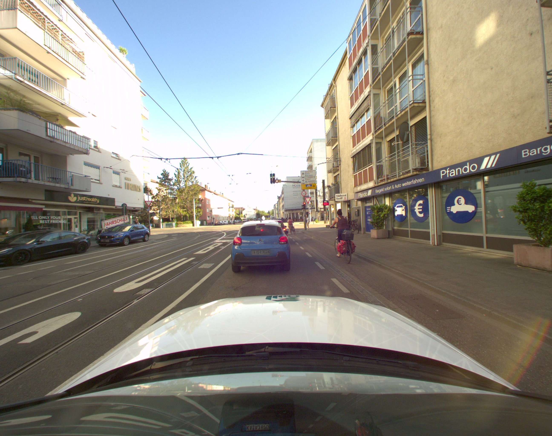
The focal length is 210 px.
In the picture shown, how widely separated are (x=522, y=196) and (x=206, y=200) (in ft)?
240

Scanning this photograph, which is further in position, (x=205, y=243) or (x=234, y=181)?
(x=234, y=181)

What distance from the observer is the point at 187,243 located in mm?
14045

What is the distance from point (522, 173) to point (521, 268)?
194 inches

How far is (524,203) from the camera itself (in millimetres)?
4662

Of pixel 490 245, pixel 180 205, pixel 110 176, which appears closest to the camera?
pixel 490 245

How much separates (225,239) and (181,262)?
26.0 feet

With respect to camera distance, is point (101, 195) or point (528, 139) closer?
point (528, 139)

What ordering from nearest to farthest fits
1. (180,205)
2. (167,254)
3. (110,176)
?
(167,254) < (110,176) < (180,205)

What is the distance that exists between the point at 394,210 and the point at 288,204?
63.2 metres

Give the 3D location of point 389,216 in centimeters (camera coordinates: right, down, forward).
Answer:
(607, -1, 1148)

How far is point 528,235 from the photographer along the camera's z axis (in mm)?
4622

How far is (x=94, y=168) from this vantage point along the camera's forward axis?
17725 millimetres

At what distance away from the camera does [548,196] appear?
14.5 ft

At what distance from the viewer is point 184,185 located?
57.3 meters

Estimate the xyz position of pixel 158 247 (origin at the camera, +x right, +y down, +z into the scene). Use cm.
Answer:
(-750, 185, 1277)

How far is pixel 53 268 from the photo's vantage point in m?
7.71

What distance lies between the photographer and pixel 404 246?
27.2 feet

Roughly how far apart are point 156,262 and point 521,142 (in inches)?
462

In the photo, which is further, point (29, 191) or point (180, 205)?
point (180, 205)

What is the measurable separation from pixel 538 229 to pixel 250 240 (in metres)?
6.59

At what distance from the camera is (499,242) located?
6.00 m

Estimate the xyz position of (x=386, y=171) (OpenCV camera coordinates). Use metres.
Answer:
(5.94, -2.51, 11.52)
